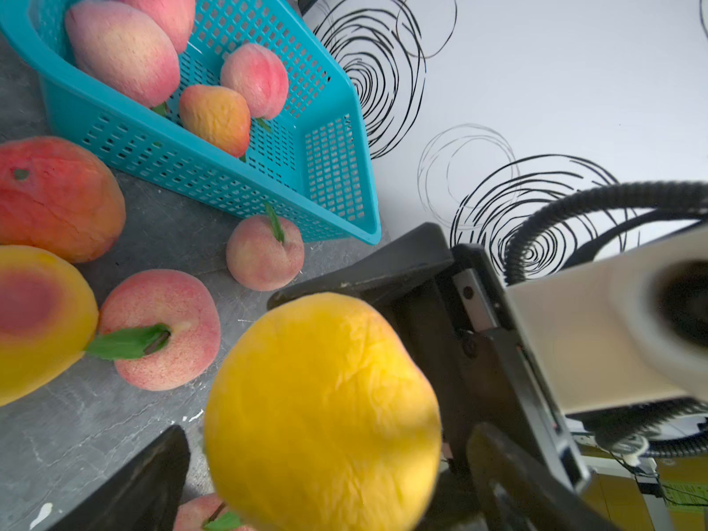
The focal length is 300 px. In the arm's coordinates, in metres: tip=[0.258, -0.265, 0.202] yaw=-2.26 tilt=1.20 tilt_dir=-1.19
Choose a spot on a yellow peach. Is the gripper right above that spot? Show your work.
Yellow peach: at (319, 414)
Where the gripper would land: (328, 436)
Offset right in the image ~ -0.021 m
Offset up in the image ~ 0.005 m
Image right, in the arm's axes = (cos(yaw), sin(yaw)) = (cos(-2.26), sin(-2.26)) = (-0.636, -0.772)
Image up, in the arm's axes = (-sin(yaw), cos(yaw)) = (0.772, -0.636)
Move = offset right * image right + offset up * image up = -0.021 * (-0.636, -0.772) + 0.005 * (0.772, -0.636) = (0.017, 0.013) m
Goal = tip + move = (0.258, -0.265) + (0.017, 0.013) = (0.275, -0.252) m
Length of the move = sqrt(0.017**2 + 0.013**2) = 0.021 m
Lined up (within 0.02 m)? 0.021 >= 0.02, so no
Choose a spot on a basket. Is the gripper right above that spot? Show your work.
Basket: at (199, 175)
Where the gripper would land: (328, 436)
Offset right in the image ~ -0.008 m
Offset up in the image ~ 0.181 m
Image right, in the arm's axes = (cos(yaw), sin(yaw)) = (cos(-2.26), sin(-2.26)) = (-0.636, -0.772)
Image up, in the arm's axes = (-sin(yaw), cos(yaw)) = (0.772, -0.636)
Move = offset right * image right + offset up * image up = -0.008 * (-0.636, -0.772) + 0.181 * (0.772, -0.636) = (0.145, -0.109) m
Goal = tip + move = (0.258, -0.265) + (0.145, -0.109) = (0.403, -0.374) m
Length of the move = sqrt(0.145**2 + (-0.109)**2) = 0.181 m
Lined up (within 0.02 m)? 0.181 >= 0.02, so no
